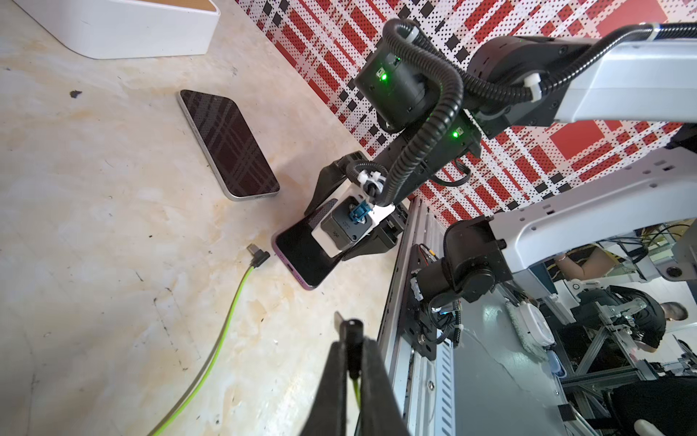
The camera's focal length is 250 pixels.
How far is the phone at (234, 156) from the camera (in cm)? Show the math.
True span ~ 14.9 cm
Edge pixels: (201, 92), (256, 197)
Apparent span = sqrt((256 - 201)**2 + (197 - 92)**2) = 119 px
Depth = focal length * true span / apparent span = 250 * 14.9 / 119 = 31.3 cm
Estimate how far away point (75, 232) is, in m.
0.170
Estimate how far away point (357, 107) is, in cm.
62.8
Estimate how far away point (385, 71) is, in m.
0.206
